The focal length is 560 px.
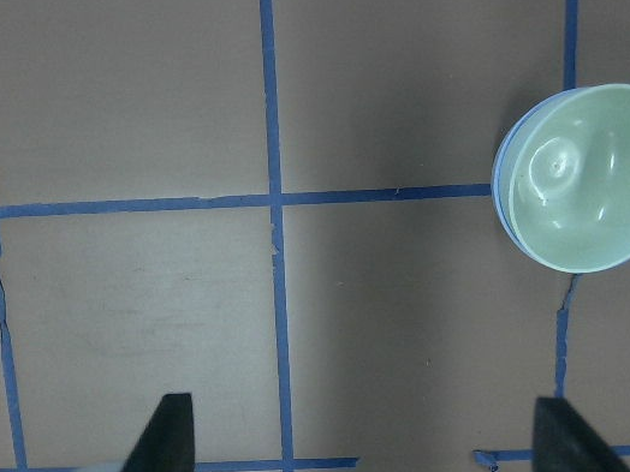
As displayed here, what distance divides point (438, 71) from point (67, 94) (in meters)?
0.302

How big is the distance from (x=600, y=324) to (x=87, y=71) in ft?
1.581

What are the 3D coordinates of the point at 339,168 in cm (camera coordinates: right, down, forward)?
(2.0, -5.6, 46.3)

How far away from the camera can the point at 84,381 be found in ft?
1.618

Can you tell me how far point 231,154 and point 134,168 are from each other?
0.270 feet

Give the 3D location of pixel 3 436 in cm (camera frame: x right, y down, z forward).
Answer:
(-28.3, 18.3, 50.2)

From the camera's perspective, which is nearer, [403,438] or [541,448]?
[541,448]

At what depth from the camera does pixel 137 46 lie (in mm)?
444

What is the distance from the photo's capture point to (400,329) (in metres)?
0.487

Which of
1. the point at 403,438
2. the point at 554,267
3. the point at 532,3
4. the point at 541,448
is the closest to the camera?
the point at 541,448

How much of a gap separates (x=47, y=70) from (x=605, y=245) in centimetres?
46.1

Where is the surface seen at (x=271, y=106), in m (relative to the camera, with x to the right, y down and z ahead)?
(-0.036, -0.106, 0.454)

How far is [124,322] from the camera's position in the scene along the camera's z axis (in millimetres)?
484

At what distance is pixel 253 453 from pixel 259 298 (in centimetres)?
14.5

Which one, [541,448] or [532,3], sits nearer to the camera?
[541,448]

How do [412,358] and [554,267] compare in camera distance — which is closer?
[554,267]

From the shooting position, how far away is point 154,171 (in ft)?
1.513

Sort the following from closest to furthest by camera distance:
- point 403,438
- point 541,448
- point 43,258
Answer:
1. point 541,448
2. point 43,258
3. point 403,438

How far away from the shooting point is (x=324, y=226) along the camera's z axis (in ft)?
1.545

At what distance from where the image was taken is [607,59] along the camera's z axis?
0.451 m

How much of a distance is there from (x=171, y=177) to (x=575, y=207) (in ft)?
1.085

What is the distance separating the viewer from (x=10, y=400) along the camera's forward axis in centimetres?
49.6

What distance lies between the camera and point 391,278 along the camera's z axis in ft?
1.572
